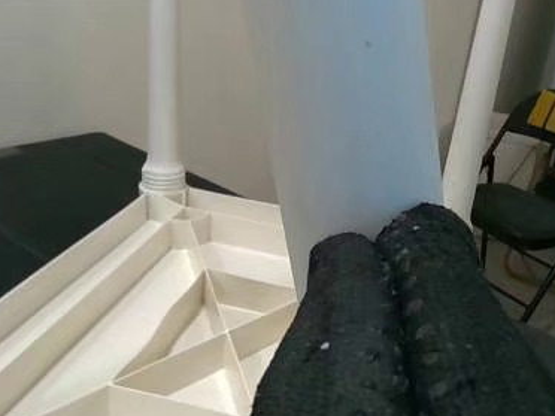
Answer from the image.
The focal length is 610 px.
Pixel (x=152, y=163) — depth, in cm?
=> Looks like 72 cm.
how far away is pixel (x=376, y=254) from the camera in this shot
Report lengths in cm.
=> 9 cm, roughly.
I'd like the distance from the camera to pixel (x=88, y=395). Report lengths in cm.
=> Pixel (x=88, y=395) sits about 40 cm away.
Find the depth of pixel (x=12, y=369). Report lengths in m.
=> Maybe 0.43 m.
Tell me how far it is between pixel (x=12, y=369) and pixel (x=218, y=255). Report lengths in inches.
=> Around 10 in, point to point.
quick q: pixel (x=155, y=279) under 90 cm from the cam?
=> Yes
